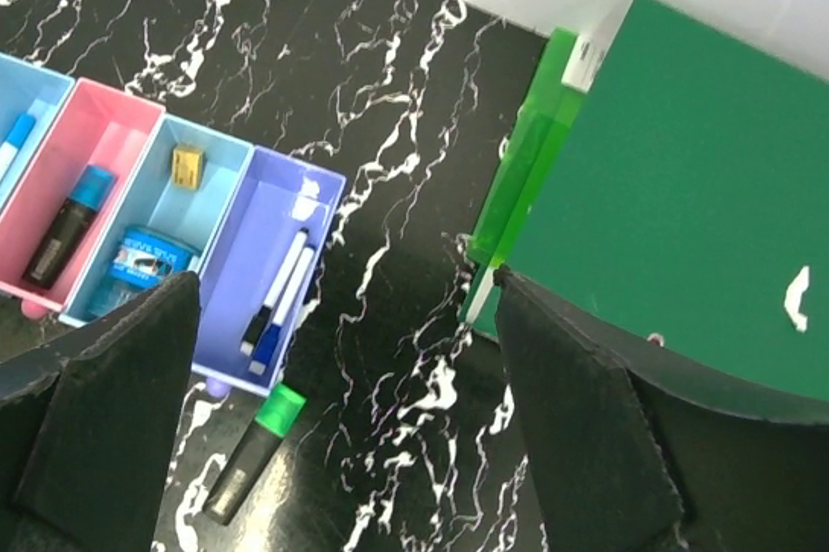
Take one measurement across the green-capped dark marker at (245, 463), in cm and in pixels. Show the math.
Physical size ≈ 10.6 cm
Opposite edges: (210, 518), (294, 391)
Size in the image = √((294 - 210)² + (518 - 391)²) = 152 px
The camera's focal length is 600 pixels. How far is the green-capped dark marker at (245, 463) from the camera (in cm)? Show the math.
Depth = focal length × physical size / size in the image = 600 × 10.6 / 152 = 41.8 cm
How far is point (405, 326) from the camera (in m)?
0.490
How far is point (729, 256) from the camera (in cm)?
41.8
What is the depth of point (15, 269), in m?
0.457
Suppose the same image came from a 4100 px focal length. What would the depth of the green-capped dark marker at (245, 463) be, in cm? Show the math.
Depth = focal length × physical size / size in the image = 4100 × 10.6 / 152 = 285.9 cm
